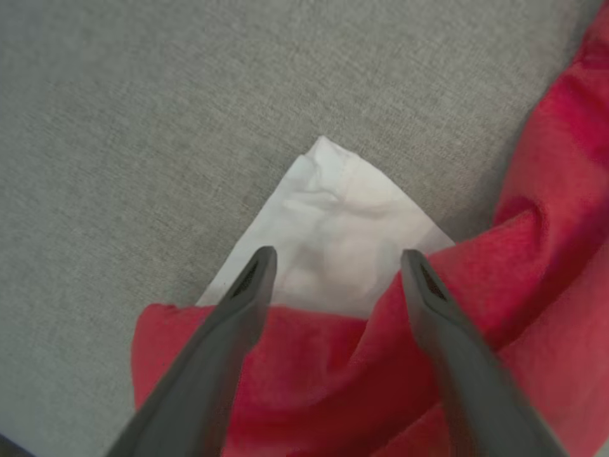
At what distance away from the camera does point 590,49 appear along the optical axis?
0.109m

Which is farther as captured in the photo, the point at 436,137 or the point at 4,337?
the point at 4,337

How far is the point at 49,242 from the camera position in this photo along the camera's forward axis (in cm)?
14.6

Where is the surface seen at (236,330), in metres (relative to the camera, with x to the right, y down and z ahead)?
(-0.016, 0.025, 0.078)

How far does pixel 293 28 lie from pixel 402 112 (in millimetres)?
54

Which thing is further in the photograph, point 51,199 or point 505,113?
point 51,199

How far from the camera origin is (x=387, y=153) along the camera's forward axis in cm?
12.5

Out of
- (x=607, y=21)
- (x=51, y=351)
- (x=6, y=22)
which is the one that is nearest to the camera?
(x=607, y=21)

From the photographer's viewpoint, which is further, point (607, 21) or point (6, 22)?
point (6, 22)

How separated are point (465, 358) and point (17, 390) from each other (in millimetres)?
222

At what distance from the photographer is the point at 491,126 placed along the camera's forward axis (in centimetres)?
12.1

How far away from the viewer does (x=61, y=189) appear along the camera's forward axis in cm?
14.0

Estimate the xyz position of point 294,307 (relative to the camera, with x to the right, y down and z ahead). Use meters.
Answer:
(-0.004, 0.035, 0.137)

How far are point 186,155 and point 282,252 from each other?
0.057 metres

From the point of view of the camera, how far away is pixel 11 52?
0.438 ft

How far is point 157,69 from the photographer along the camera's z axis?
12.8cm

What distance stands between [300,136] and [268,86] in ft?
0.076

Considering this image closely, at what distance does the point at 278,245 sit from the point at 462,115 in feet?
0.303

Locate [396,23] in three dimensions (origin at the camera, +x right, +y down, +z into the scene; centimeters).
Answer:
(3.6, -8.1, 11.9)

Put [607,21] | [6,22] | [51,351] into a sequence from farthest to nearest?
[51,351], [6,22], [607,21]

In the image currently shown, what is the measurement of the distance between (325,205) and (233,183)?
3.9 cm

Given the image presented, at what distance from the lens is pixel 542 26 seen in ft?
0.381

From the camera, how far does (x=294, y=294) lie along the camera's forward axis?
0.136 metres
